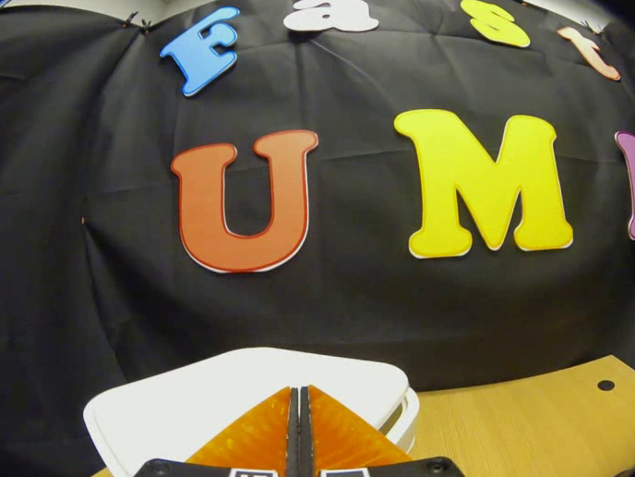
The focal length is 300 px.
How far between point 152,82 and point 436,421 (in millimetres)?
1048

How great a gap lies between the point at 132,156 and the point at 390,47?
0.629 meters

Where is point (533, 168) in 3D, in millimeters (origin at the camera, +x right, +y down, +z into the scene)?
(391, -155, 417)

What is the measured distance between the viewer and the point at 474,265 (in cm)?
45.2

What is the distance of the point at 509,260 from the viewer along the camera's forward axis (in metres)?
0.437

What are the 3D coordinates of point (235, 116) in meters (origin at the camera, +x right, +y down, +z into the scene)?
(-0.165, -0.291, 0.552)

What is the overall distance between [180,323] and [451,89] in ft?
2.526

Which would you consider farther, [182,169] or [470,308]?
[182,169]

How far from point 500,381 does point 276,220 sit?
23.67 inches

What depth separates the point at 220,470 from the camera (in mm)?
53

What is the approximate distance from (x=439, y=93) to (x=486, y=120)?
0.103 metres

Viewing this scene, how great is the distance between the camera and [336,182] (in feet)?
1.653

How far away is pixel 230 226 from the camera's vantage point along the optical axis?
21.16 inches

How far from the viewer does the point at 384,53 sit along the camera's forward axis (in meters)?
0.486

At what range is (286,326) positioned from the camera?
0.520 meters

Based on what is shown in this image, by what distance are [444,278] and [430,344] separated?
14.2 cm

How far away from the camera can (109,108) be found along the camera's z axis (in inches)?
22.10

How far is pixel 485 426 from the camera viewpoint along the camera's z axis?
1.127 feet

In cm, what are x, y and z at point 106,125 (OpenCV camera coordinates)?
(-52.7, -34.7, 56.0)
